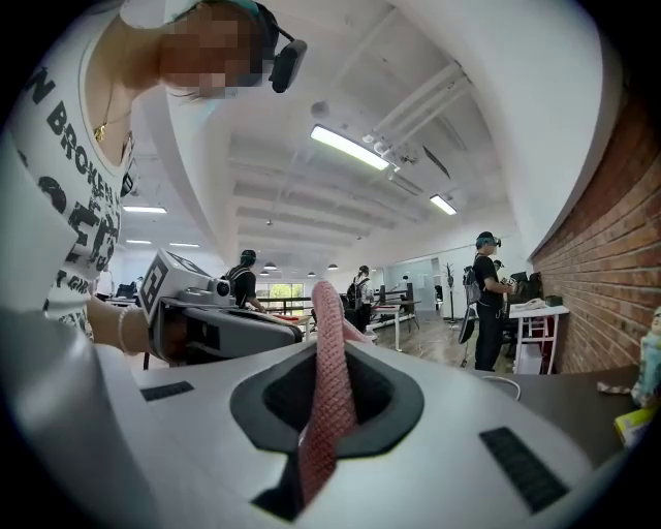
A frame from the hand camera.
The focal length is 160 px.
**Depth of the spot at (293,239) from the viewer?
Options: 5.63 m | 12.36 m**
5.63 m

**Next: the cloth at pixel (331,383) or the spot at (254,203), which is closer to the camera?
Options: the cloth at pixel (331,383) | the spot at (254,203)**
the cloth at pixel (331,383)

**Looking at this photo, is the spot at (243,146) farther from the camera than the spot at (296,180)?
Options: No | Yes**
No

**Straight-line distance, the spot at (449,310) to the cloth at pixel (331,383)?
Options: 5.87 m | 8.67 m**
5.87 m

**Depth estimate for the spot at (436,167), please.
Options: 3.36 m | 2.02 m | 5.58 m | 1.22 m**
2.02 m

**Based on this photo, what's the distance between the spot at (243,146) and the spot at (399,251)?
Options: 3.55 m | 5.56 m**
5.56 m

